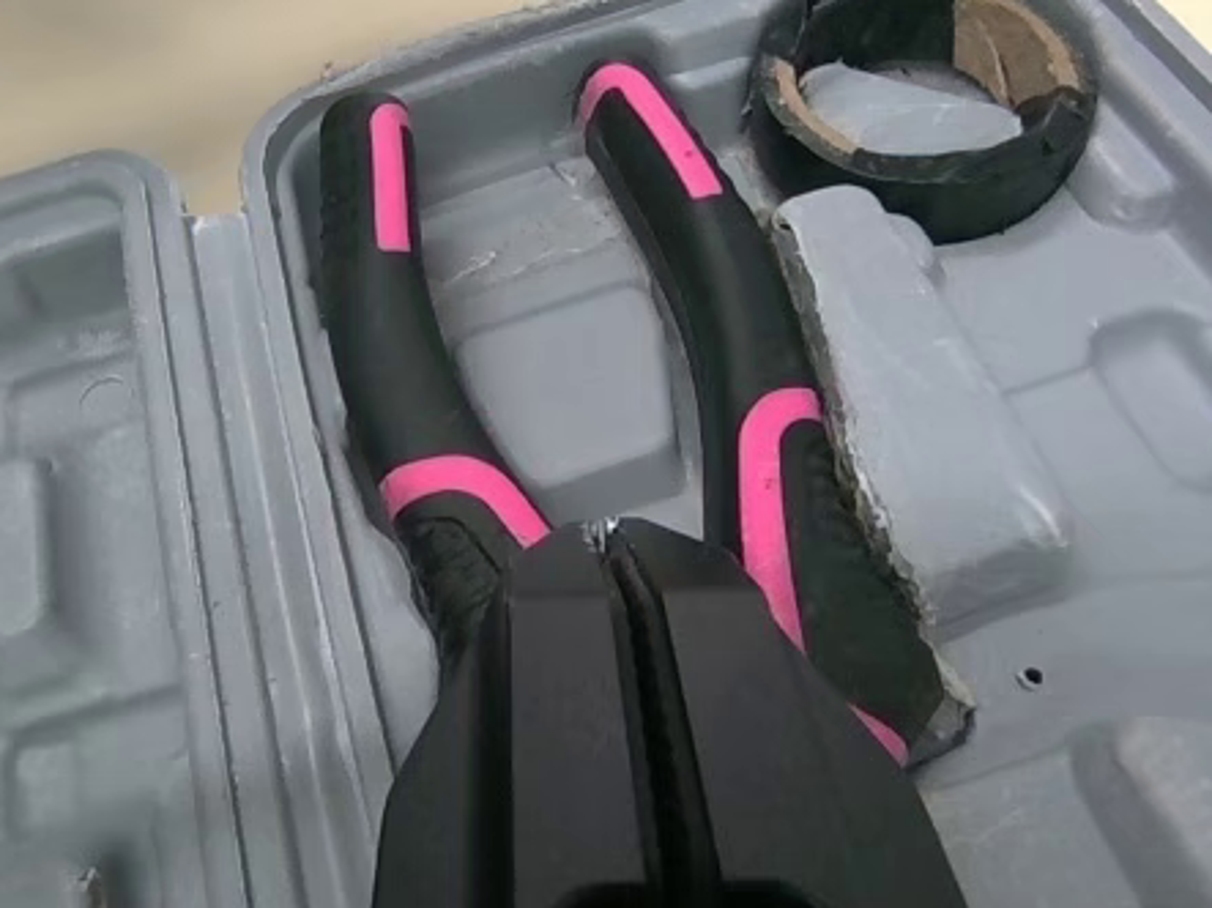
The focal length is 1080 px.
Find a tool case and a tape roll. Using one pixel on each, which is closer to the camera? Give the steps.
Tool case: pixel (17, 830), depth ≈ 11.5 cm
Tape roll: pixel (887, 17), depth ≈ 15.3 cm
Comparison: 11.5 < 15.3
Closer to the camera: tool case
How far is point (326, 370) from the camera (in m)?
0.135
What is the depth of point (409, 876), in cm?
6.1
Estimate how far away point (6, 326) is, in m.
0.155
